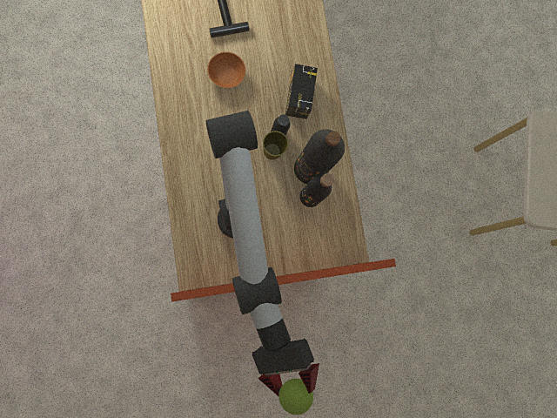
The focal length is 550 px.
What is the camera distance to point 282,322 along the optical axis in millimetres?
1113

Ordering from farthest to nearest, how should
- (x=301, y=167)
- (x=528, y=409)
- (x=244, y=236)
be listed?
(x=528, y=409), (x=301, y=167), (x=244, y=236)

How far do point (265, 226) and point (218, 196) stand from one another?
152 millimetres

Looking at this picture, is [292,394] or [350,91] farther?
[350,91]

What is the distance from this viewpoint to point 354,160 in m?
2.413

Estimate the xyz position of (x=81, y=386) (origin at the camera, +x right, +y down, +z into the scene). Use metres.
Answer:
(-0.762, 0.685, 2.138)

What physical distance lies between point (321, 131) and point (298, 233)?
329mm

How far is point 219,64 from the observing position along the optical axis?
61.01 inches

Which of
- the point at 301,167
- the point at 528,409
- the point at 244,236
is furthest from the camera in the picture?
the point at 528,409

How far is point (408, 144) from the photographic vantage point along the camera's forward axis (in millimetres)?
2455

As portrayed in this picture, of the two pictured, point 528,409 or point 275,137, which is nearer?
point 275,137

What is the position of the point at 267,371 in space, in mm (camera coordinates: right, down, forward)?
(-22, 333, 1137)

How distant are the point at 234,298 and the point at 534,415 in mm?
1363

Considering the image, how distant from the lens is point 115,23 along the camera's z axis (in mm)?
2377

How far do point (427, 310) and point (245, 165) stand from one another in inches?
61.29

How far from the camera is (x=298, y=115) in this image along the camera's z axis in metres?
1.541

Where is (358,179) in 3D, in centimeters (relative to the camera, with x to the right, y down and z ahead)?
(34.6, -12.7, 240.1)

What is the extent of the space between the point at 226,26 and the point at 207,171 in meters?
0.413

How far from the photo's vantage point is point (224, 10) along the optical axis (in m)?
1.557

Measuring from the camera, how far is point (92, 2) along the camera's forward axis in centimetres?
238.0

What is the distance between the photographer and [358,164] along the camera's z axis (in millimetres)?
2412

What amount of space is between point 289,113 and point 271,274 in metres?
0.591
